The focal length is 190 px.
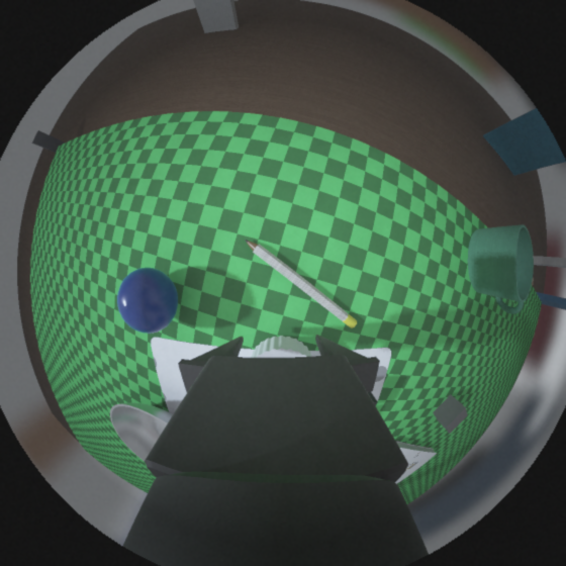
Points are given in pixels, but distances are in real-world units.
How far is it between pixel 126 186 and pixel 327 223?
22.9 cm

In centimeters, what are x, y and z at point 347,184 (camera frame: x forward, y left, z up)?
(15.5, -6.0, 9.1)

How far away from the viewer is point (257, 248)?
0.153 meters

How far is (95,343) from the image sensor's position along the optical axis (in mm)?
171

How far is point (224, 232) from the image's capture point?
0.159 m

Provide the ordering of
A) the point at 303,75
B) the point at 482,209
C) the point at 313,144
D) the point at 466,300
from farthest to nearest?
the point at 482,209 → the point at 303,75 → the point at 466,300 → the point at 313,144

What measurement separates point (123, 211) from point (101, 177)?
0.294 feet

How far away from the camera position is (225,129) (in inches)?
5.76

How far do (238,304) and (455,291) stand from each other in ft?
0.826

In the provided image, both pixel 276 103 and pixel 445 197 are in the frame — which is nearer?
pixel 445 197

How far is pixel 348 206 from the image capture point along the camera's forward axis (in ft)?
0.517

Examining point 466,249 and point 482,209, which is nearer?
point 466,249

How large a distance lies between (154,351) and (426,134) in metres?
1.777

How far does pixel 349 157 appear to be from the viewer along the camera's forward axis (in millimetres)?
152

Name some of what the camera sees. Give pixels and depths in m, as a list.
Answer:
- pencil (301, 283): 0.157 m
- cube (450, 412): 0.163 m
- ball (148, 300): 0.115 m
- mug (490, 266): 0.126 m

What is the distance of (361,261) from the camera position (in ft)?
0.536

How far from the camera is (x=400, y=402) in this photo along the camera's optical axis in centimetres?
18.4

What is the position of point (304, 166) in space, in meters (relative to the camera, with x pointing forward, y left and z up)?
(0.153, -0.020, 0.107)
